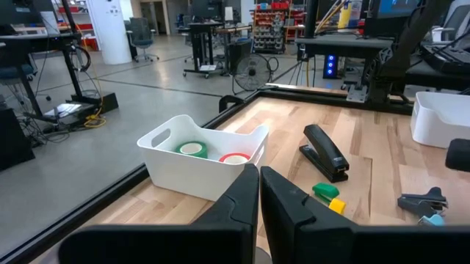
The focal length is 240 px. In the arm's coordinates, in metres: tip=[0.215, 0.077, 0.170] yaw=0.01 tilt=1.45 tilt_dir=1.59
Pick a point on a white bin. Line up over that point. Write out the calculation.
White bin: pixel (202, 165)
Where the gripper would land: below the image
Error right in the image ≈ -0.067 m
Error up in the image ≈ 0.191 m
Image right, in the arm's axes = (cos(yaw), sin(yaw)) = (cos(0.01), sin(0.01)) = (1.000, 0.010)
Image up, in the arm's axes = (-sin(yaw), cos(yaw)) = (-0.010, 1.000)
Move = error right × image right + error up × image up = -0.067 × (1.000, 0.010) + 0.191 × (-0.010, 1.000) = (-0.069, 0.190) m
New position = tip + move = (0.215, 0.077) + (-0.069, 0.190) = (0.146, 0.267) m
Length of the move = √((-0.069)² + 0.190²) = 0.202 m
Lined up to begin with (within 0.02 m)? 0.202 ≥ 0.02, so no
